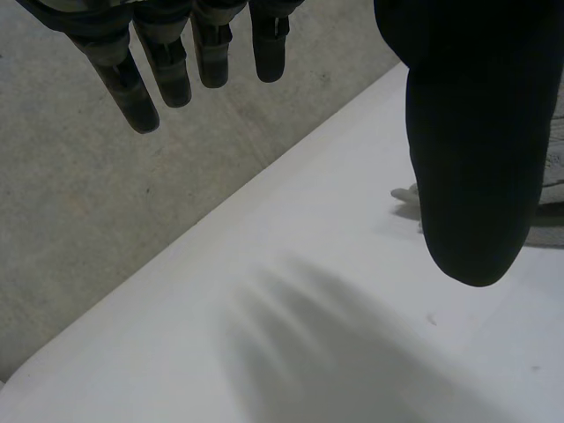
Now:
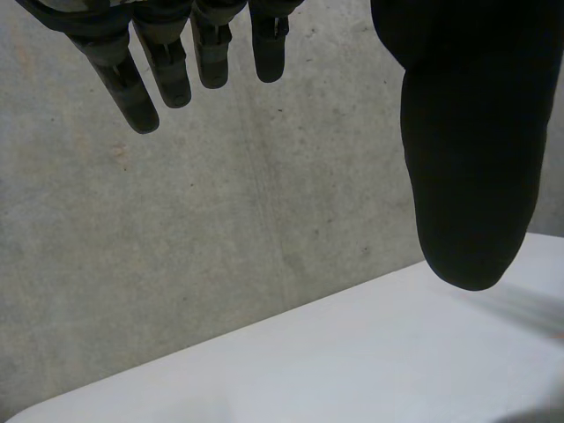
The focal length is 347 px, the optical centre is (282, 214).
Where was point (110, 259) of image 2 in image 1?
[39, 171]
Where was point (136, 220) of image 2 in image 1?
[47, 116]
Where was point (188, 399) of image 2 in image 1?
[187, 268]
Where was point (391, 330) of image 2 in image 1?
[377, 121]
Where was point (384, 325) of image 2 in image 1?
[368, 123]
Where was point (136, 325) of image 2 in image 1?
[107, 236]
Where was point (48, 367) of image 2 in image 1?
[30, 311]
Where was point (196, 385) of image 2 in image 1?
[191, 256]
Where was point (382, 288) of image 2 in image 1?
[355, 106]
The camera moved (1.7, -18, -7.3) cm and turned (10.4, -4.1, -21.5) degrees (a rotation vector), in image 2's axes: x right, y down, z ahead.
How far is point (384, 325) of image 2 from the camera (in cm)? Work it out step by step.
Same point in image 1: (368, 123)
Lens distortion: small
With the camera's turn undone = (368, 123) rotated by (-10.4, 4.1, 21.5) degrees = (408, 227)
Shift in y = 227 - 325 = -98 px
Pixels from centre = 227 - 214 = 13 px
Depth = (focal length · move down - pixels from centre · move ahead) / shift = (347 · (-18) - 13 · (-7.3)) / (-98) = (-6246 - (-94.9)) / (-98) = -6151.1 / (-98) = 62.8 cm
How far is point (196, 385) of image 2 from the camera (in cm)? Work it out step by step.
Same point in image 1: (191, 256)
Lens distortion: small
With the camera's turn undone = (191, 256) rotated by (-10.4, 4.1, 21.5) degrees = (193, 286)
Shift in y = 286 - 385 = -99 px
Pixels from centre = 286 - 214 = 72 px
Depth = (focal length · move down - pixels from centre · move ahead) / shift = (347 · (-18) - 72 · (-7.3)) / (-99) = (-6246 - (-525.6)) / (-99) = -5720.4 / (-99) = 57.8 cm
